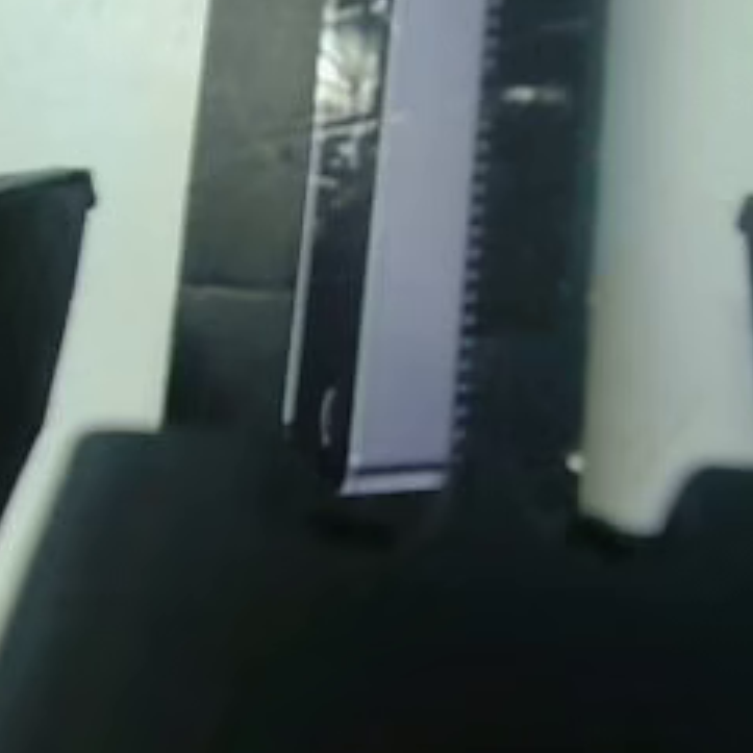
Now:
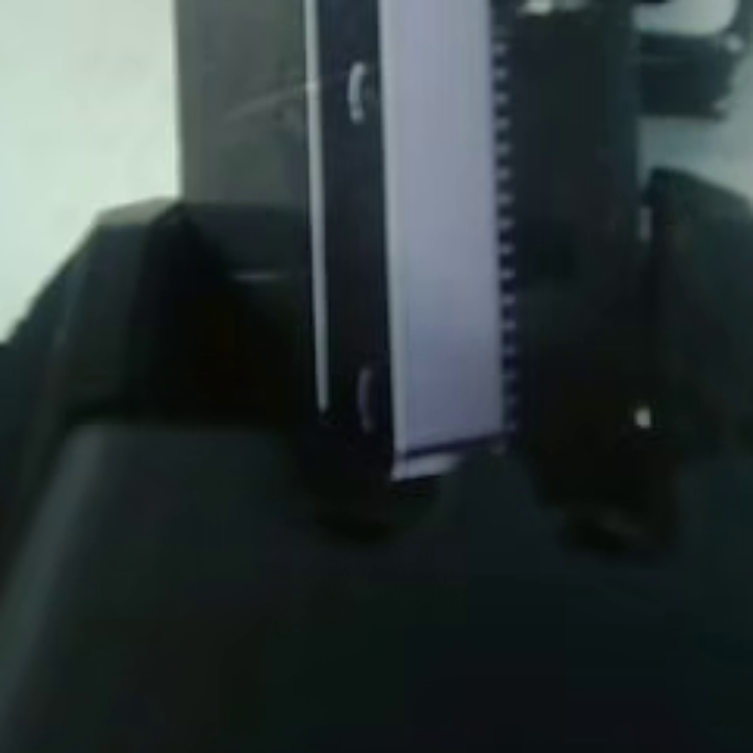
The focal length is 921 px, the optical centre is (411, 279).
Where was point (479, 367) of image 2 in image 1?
moved
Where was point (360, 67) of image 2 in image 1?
moved
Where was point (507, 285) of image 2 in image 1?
moved
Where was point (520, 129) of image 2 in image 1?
moved
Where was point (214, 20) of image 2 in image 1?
moved
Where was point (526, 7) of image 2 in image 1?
moved
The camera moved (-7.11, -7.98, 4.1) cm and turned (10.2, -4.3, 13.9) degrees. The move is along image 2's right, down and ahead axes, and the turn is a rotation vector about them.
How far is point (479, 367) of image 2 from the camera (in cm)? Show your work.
Match in image 1: it moved, so can't triangulate
Depth ≈ 9.6 cm
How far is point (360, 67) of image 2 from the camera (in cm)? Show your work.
Match in image 1: it moved, so can't triangulate
Depth ≈ 9.8 cm
